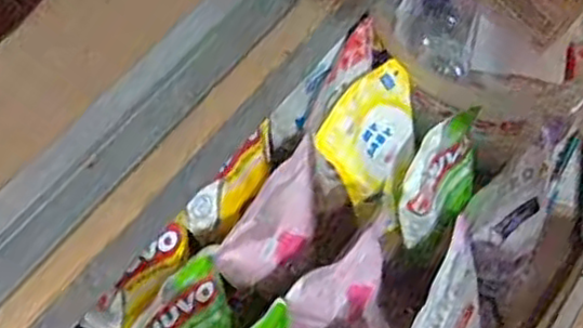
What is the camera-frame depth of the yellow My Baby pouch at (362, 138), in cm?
72.3
